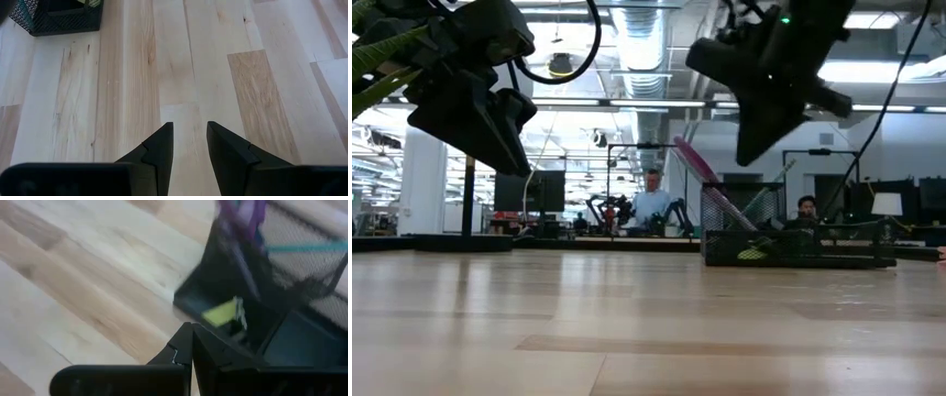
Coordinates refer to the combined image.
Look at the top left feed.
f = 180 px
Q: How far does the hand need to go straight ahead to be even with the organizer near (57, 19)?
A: about 15.9 centimeters
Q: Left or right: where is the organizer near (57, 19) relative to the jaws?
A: left
